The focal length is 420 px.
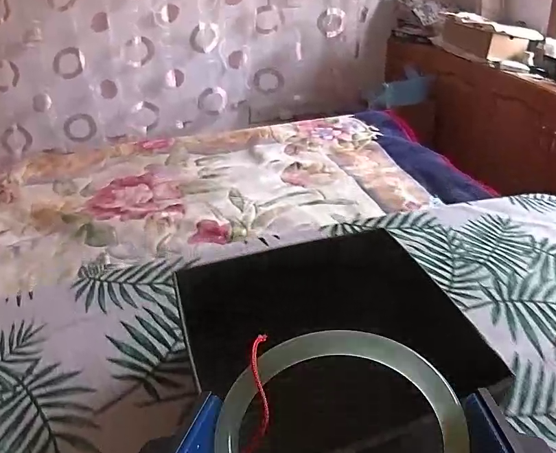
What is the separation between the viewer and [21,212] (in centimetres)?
98.1

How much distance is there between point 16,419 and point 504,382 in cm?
27.0

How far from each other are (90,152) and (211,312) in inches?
50.15

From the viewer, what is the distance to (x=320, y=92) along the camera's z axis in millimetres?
2134

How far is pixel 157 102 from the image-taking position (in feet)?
6.338

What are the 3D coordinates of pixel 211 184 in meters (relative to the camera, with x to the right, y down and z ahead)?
(-0.174, -0.111, 1.095)

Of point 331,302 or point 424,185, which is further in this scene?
point 424,185

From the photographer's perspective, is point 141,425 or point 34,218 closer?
point 141,425

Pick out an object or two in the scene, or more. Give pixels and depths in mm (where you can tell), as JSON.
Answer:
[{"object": "palm-leaf cloth", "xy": [16, 412], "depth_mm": 207}, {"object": "open black box", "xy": [325, 302], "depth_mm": 253}, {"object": "pale green jade bangle", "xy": [432, 399]}]

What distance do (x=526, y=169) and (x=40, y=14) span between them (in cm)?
215.5

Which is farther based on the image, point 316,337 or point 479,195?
point 479,195

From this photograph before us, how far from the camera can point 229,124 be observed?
6.920ft

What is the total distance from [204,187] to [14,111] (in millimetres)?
1321

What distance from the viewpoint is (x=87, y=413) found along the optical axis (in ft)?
0.691

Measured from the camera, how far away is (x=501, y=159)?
152.2cm

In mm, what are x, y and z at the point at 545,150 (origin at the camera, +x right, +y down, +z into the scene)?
(951, -310, 1301)

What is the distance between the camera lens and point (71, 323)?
0.897 feet

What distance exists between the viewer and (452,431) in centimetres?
9.8
